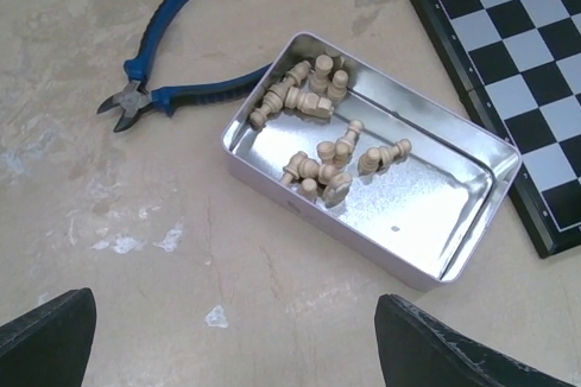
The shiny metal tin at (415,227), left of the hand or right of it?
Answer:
right
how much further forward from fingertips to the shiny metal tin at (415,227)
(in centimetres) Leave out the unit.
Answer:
17.9
